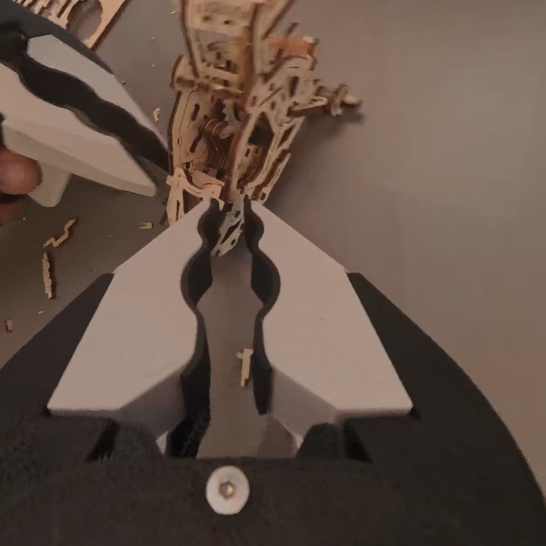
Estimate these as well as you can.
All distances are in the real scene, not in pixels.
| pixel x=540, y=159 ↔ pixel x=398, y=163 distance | 1.9 inches |
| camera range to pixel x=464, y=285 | 5.8 inches |
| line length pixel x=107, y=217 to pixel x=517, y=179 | 8.2 inches |
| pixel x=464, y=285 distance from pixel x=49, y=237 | 9.7 inches |
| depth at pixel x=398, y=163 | 6.3 inches |
